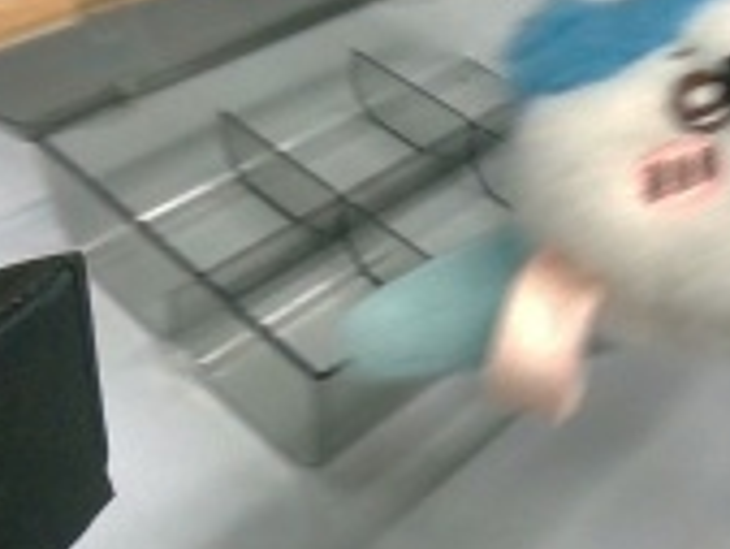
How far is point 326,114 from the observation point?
344 mm

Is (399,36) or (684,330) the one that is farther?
(399,36)

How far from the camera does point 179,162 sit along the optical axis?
0.311 meters

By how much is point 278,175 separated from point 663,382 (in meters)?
0.135

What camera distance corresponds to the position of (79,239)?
11.19 inches

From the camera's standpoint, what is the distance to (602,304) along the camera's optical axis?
0.380ft

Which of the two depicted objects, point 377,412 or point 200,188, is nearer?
point 377,412

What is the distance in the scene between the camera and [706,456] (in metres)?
0.247

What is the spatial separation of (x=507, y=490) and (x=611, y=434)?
0.115 ft

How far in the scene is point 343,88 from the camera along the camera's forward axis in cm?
34.4

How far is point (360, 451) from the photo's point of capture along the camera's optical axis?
9.79 inches

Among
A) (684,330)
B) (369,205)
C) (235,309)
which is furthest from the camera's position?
(369,205)

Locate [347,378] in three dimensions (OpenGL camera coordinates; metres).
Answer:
(-0.003, -0.024, -0.218)

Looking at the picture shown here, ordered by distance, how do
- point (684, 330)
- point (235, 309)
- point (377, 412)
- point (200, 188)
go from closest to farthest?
1. point (684, 330)
2. point (235, 309)
3. point (377, 412)
4. point (200, 188)

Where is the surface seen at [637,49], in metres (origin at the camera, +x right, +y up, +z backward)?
(0.035, 0.028, -0.115)

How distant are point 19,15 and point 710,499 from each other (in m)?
0.362

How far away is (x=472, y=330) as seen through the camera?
126mm

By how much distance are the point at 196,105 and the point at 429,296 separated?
7.73 inches

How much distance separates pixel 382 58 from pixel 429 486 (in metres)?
0.177

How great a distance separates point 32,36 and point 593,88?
0.323 m

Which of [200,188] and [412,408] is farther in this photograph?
[200,188]

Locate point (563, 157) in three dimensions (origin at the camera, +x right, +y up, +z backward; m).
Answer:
(0.024, 0.014, -0.111)

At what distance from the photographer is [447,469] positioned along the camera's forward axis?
0.244 metres
